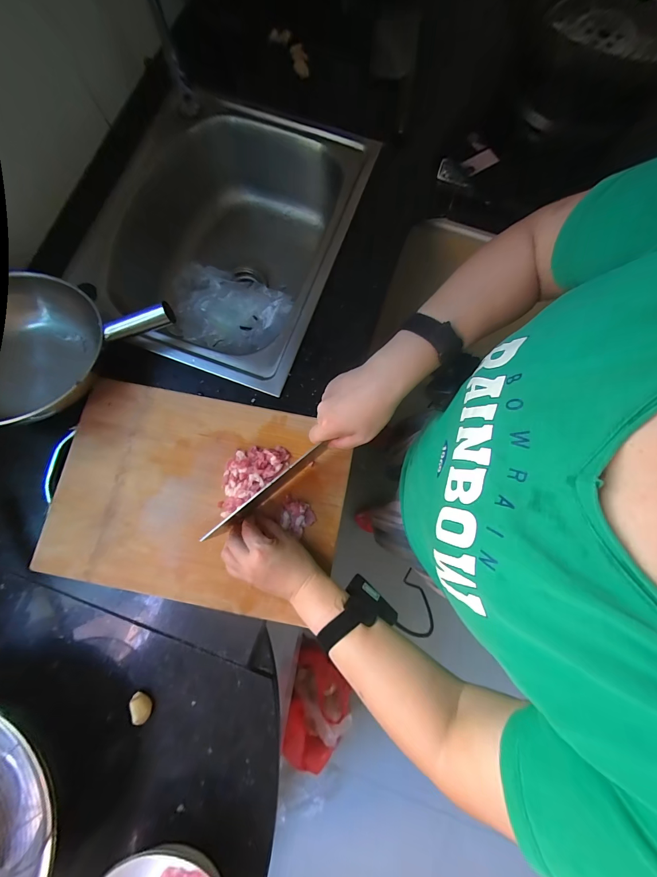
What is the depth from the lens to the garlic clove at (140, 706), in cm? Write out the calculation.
Edge pixels: (140, 691), (140, 726)
Actual size across the line of sight ≈ 4.5 cm
Size in pixels = 726 - 691 = 35 px
Focal length ≈ 330 px
Distance = focal length · actual size / size in pixels = 330 · 4.5 / 35 = 42.4 cm
